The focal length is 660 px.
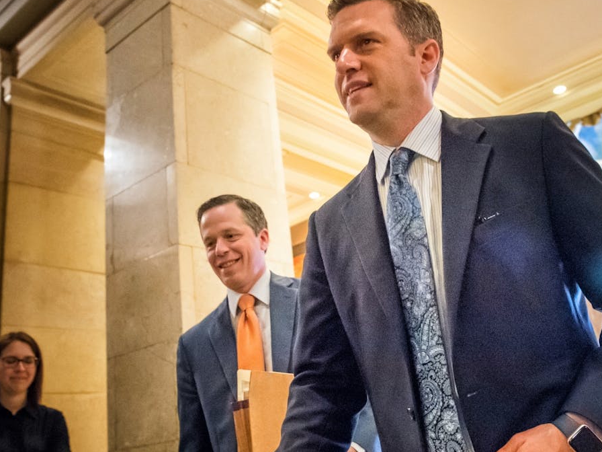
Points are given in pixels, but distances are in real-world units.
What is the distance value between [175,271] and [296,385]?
228cm

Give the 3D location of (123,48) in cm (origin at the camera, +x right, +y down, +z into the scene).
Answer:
(-119, -120, 447)

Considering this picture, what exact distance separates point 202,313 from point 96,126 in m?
3.31

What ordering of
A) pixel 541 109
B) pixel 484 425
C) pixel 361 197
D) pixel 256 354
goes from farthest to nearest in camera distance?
pixel 541 109 → pixel 256 354 → pixel 361 197 → pixel 484 425

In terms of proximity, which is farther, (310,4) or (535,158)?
(310,4)

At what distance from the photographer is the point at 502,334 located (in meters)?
1.04

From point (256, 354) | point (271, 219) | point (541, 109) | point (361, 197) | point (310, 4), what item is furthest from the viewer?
point (541, 109)

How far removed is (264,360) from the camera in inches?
88.7

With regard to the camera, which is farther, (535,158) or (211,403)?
(211,403)

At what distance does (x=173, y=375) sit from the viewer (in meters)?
3.48

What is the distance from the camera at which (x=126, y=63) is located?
14.4 ft

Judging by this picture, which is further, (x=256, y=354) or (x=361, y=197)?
(x=256, y=354)

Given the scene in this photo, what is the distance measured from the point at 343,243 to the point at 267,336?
101 centimetres

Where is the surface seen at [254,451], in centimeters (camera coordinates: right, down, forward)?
(-12, 59, 175)

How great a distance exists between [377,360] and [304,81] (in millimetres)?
5989

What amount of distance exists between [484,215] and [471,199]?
0.04 m

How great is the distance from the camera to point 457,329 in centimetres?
107

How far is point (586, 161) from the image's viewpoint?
3.66 ft

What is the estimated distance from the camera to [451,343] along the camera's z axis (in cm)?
108

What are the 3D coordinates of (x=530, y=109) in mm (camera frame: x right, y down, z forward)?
(2831, -1438, 7842)

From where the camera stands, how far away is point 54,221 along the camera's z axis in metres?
5.83

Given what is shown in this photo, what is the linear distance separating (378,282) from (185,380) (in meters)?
1.42

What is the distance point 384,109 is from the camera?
52.4 inches
